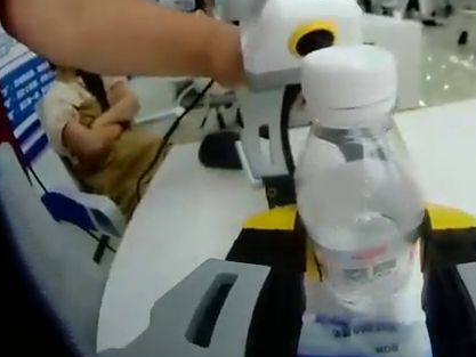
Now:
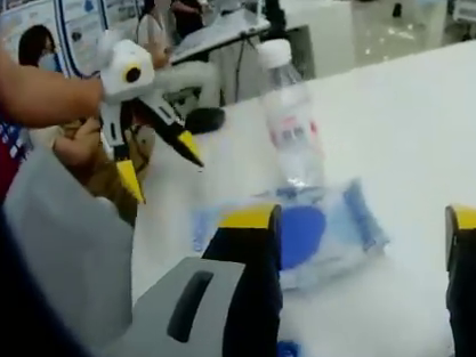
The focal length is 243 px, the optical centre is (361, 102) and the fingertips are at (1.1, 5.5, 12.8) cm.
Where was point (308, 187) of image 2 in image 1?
[373, 322]
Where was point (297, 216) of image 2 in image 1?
out of view
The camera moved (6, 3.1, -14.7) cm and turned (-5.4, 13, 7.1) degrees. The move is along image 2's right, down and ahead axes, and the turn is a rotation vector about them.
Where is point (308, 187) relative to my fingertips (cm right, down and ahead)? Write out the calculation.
Match in image 1: (373, 322)
Lens distortion: too large to triangulate
Estimated depth: about 27.5 cm
Right of the camera: about -6.3 cm
Down from the camera: about 10.3 cm
From the fingertips = (right, down, depth) - fingertips = (-6.3, 10.3, 27.5) - (1.1, 5.5, 12.8) = (-7.4, 4.8, 14.7) cm
If I closed now, would that point be between the fingertips? no
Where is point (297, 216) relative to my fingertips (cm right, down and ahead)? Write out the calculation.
Match in image 1: out of view, so can't triangulate
Estimated depth: about 23.3 cm
Right of the camera: about -6.9 cm
Down from the camera: about 12.2 cm
From the fingertips = (right, down, depth) - fingertips = (-6.9, 12.2, 23.3) - (1.1, 5.5, 12.8) = (-8.0, 6.7, 10.5) cm
If I closed now, would that point be between the fingertips? no
